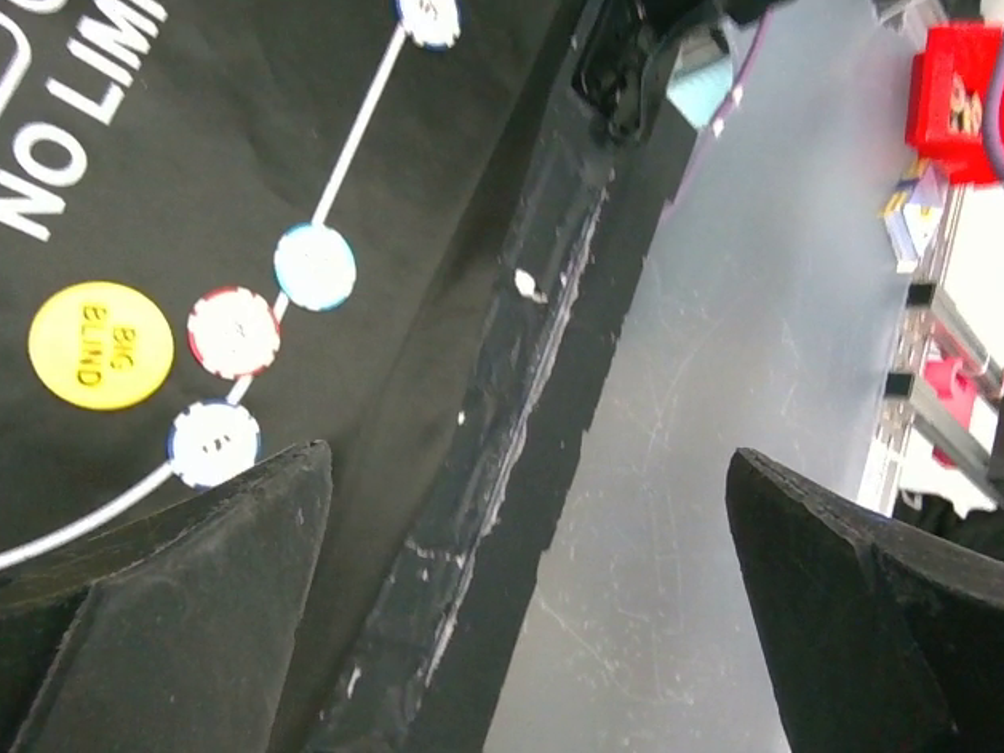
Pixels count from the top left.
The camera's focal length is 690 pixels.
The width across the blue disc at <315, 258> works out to 0.038 m.
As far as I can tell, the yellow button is 0.280 m from the camera.
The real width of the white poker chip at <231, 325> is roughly 0.038 m.
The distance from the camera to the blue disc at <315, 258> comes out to 0.335 m.
